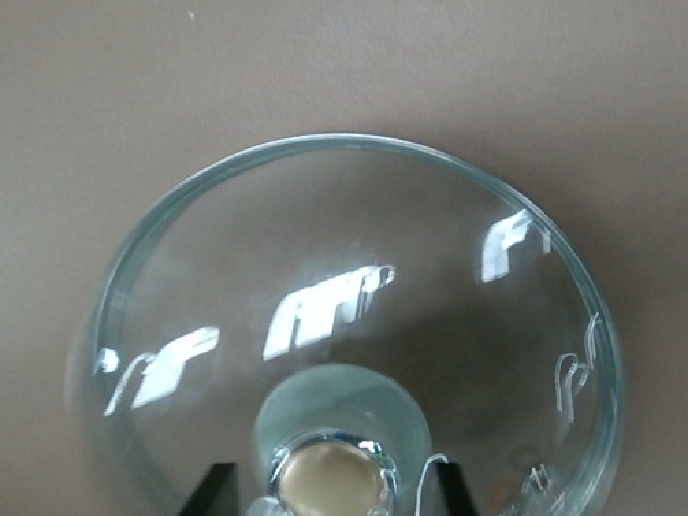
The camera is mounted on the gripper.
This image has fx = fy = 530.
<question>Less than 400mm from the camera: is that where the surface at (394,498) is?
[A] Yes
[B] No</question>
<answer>A</answer>
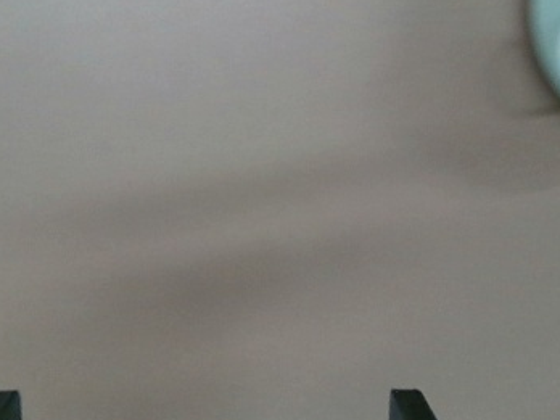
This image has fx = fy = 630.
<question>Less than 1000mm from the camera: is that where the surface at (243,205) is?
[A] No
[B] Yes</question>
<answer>B</answer>
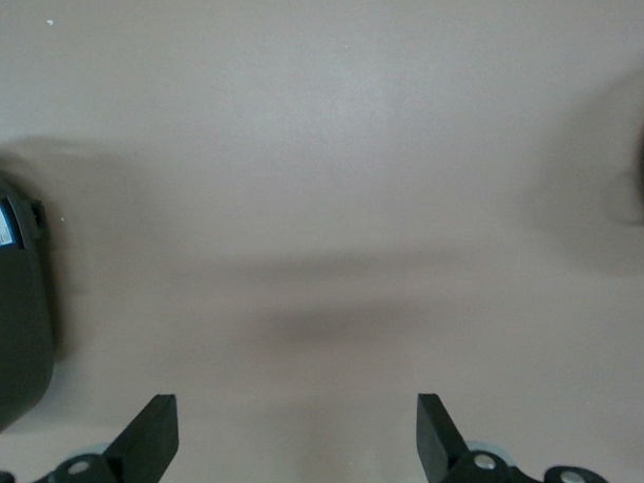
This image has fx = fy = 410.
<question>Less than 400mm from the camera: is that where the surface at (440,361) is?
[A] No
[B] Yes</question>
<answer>A</answer>
